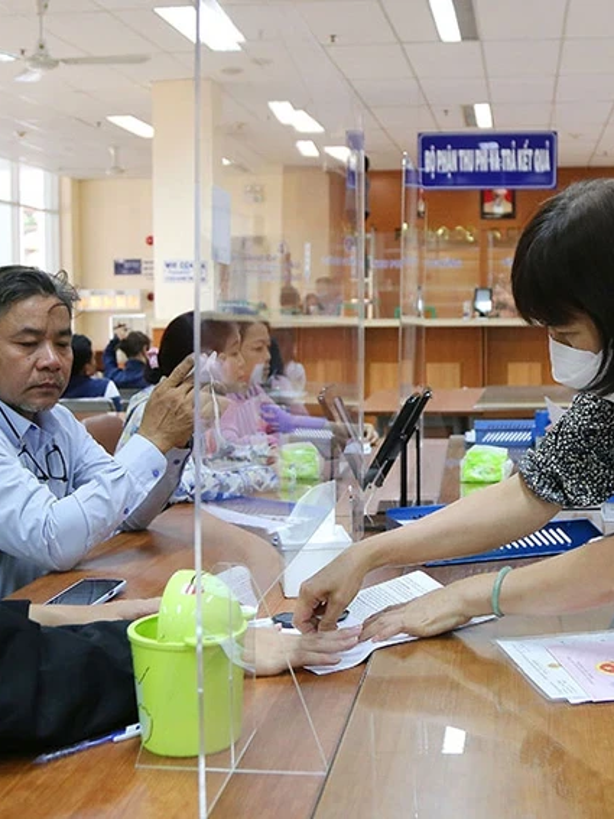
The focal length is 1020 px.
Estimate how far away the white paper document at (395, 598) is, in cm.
155.4
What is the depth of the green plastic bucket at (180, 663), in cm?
100.3
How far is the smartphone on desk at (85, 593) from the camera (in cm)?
166.3
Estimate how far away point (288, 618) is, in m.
1.38
